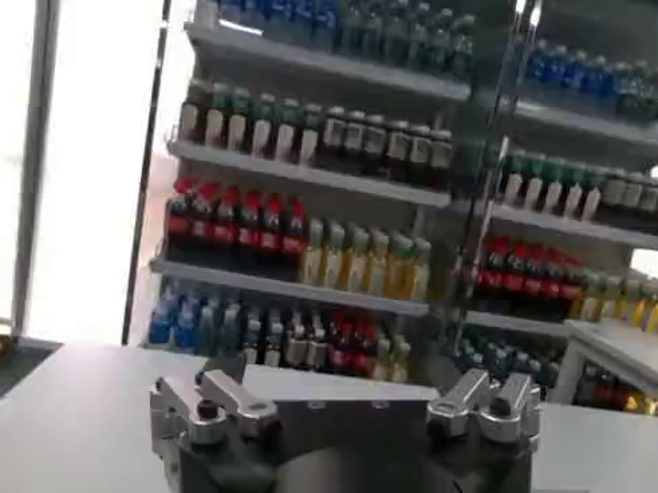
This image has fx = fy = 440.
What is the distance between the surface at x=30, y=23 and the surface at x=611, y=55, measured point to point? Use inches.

Best guess: 87.7 inches.

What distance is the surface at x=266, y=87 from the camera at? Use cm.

It's 157.0 centimetres away.

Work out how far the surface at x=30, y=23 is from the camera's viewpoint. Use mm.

Estimated at 1727 millimetres.

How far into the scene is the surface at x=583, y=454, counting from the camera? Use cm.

57.1 centimetres from the camera.

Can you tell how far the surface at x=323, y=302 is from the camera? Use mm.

Depth: 1585 millimetres.

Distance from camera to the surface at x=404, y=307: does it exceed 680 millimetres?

yes

